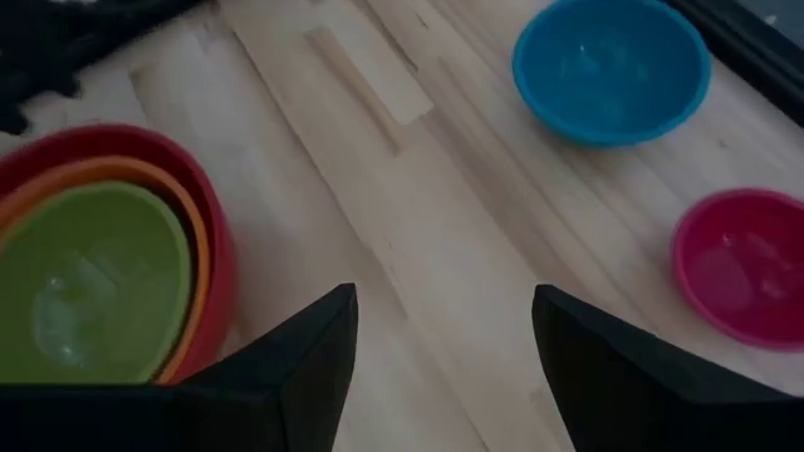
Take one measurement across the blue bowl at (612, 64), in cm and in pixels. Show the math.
Real size: about 15.2 cm
Edges: (514, 72), (710, 72)
Apparent size = 710 - 514 = 196 px
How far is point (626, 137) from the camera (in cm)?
30.9
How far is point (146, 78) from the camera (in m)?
0.482
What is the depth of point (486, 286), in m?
0.353
